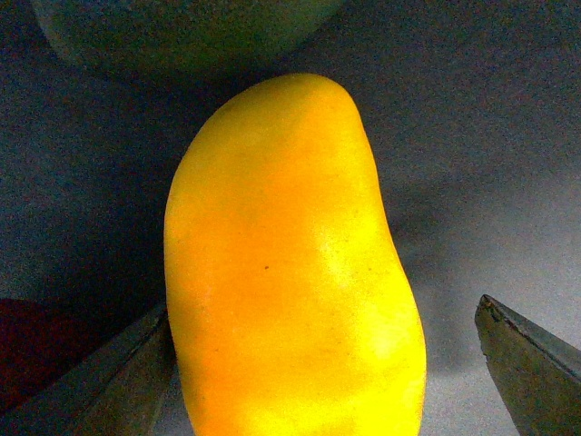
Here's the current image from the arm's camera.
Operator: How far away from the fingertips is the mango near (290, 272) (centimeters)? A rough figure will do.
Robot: 3 centimeters from the fingertips.
